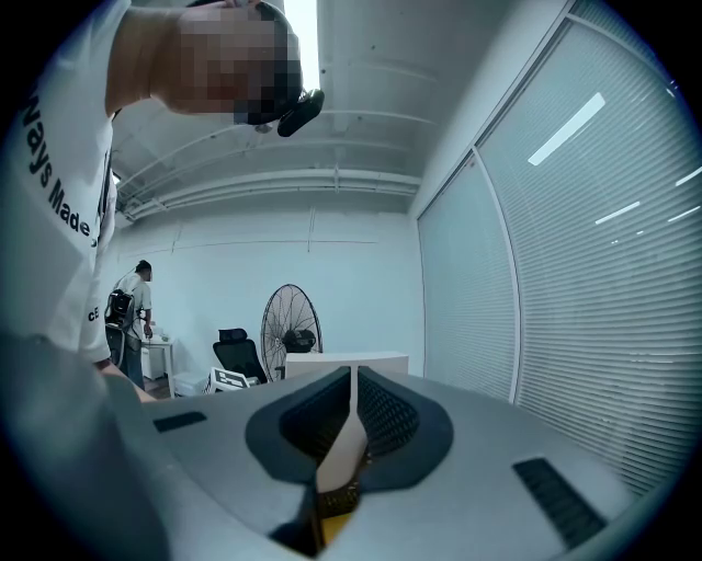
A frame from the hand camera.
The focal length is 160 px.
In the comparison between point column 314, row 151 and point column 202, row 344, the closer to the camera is point column 202, row 344.
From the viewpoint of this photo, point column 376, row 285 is 207cm away.
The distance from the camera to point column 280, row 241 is 217cm.
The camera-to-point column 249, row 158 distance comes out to 218cm.
